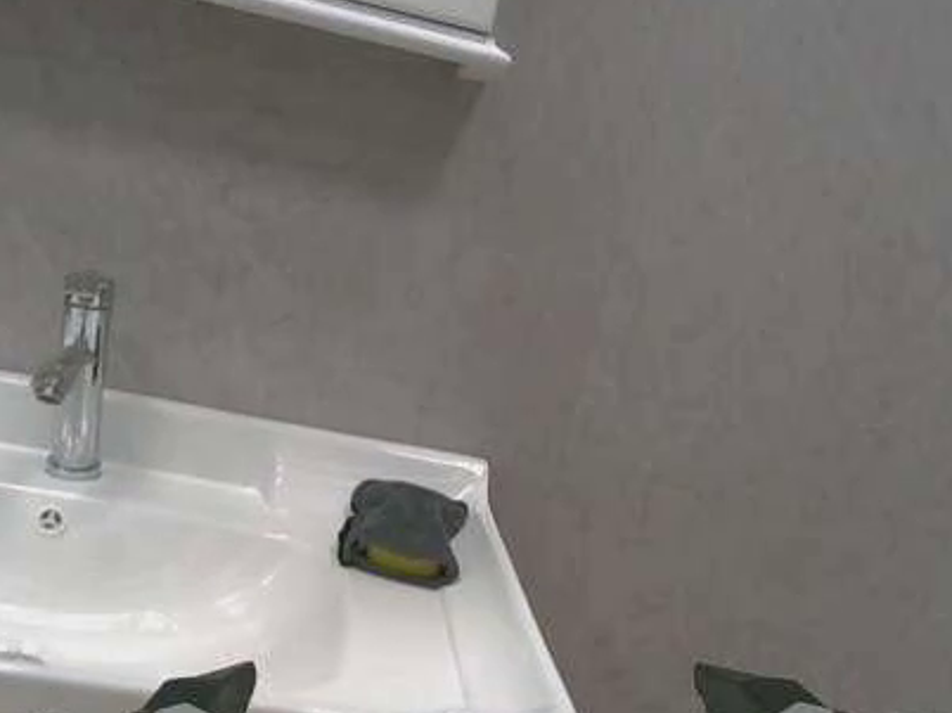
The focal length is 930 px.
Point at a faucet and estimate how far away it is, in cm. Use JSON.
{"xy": [72, 380], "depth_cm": 74.5}
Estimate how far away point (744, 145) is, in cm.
86.1
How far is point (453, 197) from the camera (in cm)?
86.4
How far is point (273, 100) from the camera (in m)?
0.83
